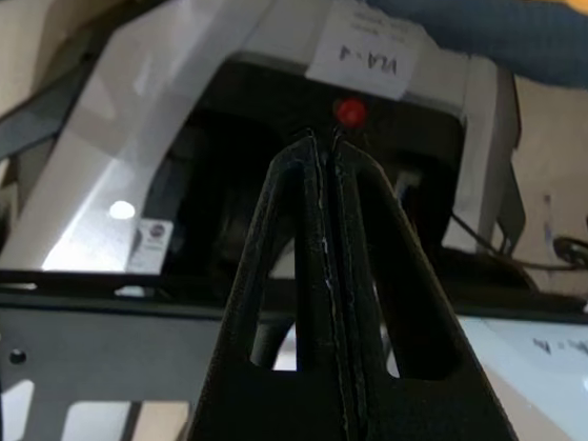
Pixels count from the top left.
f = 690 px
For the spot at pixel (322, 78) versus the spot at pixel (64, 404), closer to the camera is the spot at pixel (64, 404).
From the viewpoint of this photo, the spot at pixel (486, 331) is 0.375 m away.
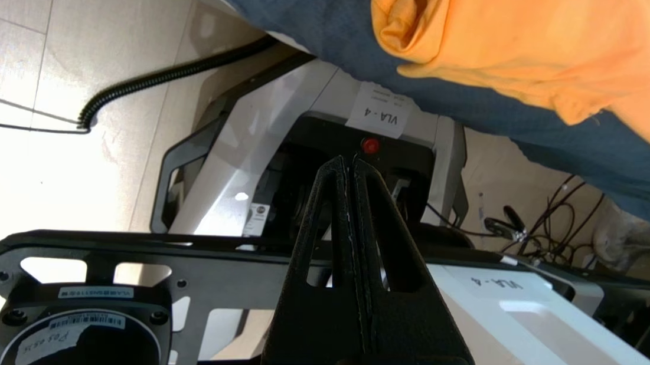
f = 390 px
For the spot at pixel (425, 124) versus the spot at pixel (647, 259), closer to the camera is the spot at pixel (425, 124).
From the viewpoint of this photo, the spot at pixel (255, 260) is 0.287 m away.
